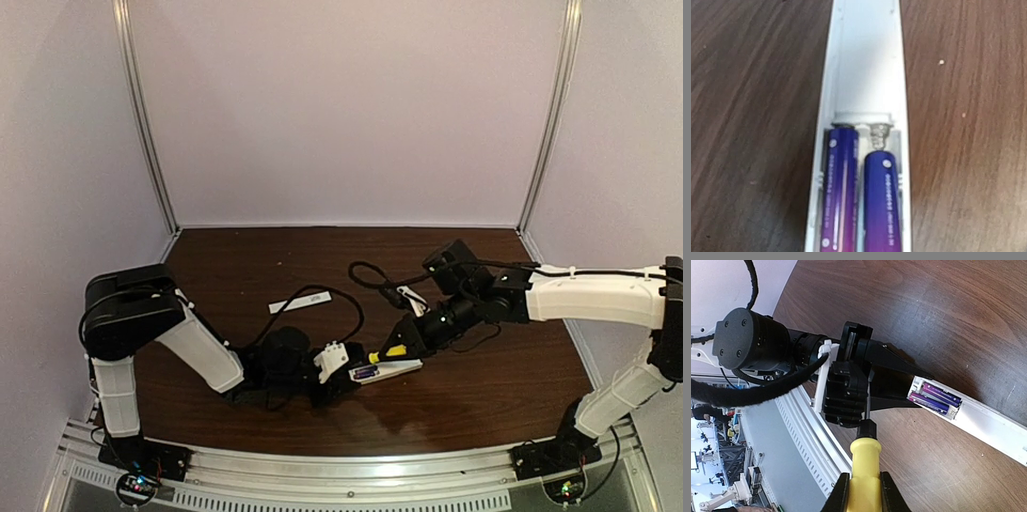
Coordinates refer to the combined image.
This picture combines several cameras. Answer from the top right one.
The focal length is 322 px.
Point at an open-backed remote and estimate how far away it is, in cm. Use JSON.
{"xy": [866, 47], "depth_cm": 12.0}
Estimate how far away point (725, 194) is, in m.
0.119
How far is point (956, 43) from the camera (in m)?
0.153
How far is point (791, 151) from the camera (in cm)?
12.8
